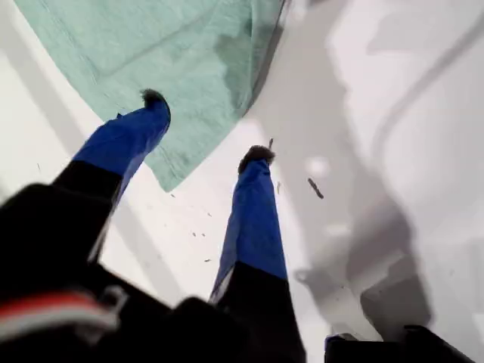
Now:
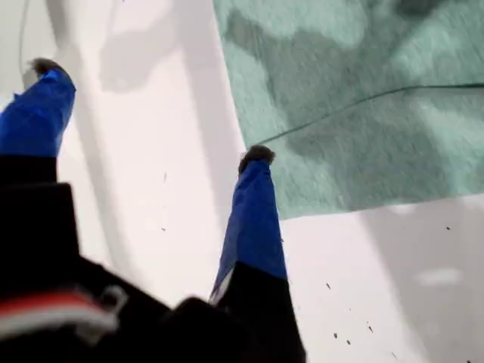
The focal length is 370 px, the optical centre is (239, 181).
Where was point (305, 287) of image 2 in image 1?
[145, 186]
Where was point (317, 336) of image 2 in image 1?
[173, 225]
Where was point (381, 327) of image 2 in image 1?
[199, 186]
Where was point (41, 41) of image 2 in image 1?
out of view
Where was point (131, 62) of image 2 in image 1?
out of view
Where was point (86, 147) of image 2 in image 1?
out of view
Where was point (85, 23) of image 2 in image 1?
out of view
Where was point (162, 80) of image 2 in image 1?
out of view
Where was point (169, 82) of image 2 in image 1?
out of view
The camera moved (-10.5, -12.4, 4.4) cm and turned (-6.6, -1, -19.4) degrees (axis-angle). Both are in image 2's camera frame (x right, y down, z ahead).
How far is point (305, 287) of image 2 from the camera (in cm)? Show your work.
In image 1: (145, 186)
Lens distortion: small
Without the rotation = (145, 186) rotated by (6.6, 1, 19.4) degrees = (162, 113)
Shift in y = 113 - 287 = -174 px
Pixels from centre = 113 - 181 = -68 px
Depth = (focal length × move down - pixels from centre × move ahead) / shift = (370 × (-12.4) - (-68) × 4.4) / (-174) = (-4588 - (-299.2)) / (-174) = -4288.8 / (-174) = 24.6 cm
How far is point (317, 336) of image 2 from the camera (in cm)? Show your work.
In image 1: (173, 225)
Lens distortion: small
Without the rotation = (173, 225) rotated by (6.6, 1, 19.4) degrees = (176, 160)
Shift in y = 160 - 336 = -176 px
Pixels from centre = 160 - 181 = -21 px
Depth = (focal length × move down - pixels from centre × move ahead) / shift = (370 × (-12.4) - (-21) × 4.4) / (-176) = (-4588 - (-92.4)) / (-176) = -4495.6 / (-176) = 25.5 cm
